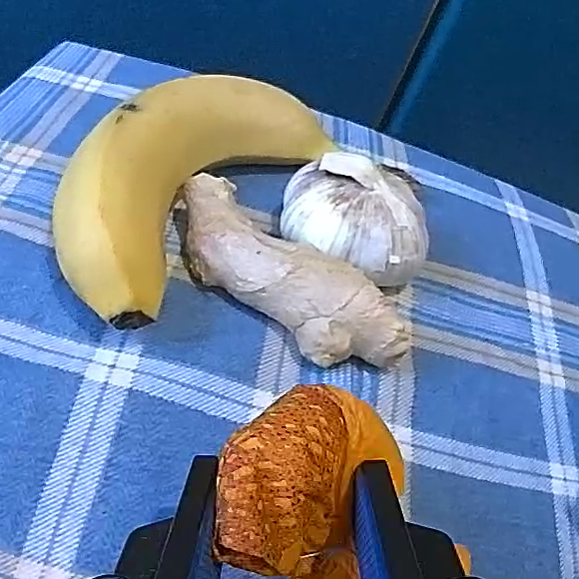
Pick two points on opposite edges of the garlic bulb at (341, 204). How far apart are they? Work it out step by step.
True size ≈ 5.4 cm
Edge pixels: (290, 178), (427, 248)
Size in pixels = sqrt((427 - 290)^2 + (248 - 178)^2) = 154 px
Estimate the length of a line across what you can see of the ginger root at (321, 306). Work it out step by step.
True size ≈ 8.5 cm
Edge pixels: (185, 211), (397, 359)
Size in pixels = sqrt((397 - 185)^2 + (359 - 211)^2) = 259 px
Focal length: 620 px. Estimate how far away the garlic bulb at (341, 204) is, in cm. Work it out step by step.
Depth = focal length * true size / size in pixels = 620 * 5.4 / 154 = 21.7 cm
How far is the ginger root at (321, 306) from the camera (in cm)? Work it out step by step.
Depth = focal length * true size / size in pixels = 620 * 8.5 / 259 = 20.3 cm
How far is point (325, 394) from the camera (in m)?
0.123
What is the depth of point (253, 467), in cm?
10.4
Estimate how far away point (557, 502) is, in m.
0.187
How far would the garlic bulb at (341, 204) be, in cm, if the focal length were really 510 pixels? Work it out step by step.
Depth = focal length * true size / size in pixels = 510 * 5.4 / 154 = 17.9 cm
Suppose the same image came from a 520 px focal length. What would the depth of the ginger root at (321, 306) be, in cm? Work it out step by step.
Depth = focal length * true size / size in pixels = 520 * 8.5 / 259 = 17.1 cm
